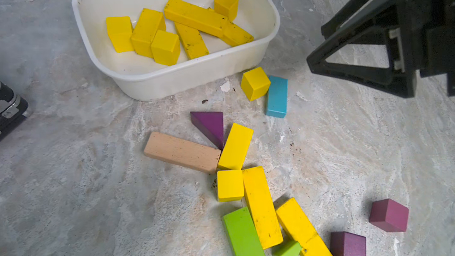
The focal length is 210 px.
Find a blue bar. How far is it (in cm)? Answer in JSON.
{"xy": [278, 86], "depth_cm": 32.4}
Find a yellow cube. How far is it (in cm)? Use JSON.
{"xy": [119, 25], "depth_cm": 29.0}
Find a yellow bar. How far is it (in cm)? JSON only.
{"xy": [260, 202], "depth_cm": 25.9}
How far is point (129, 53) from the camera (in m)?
0.312
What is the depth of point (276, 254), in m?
0.241
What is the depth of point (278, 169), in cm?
29.4
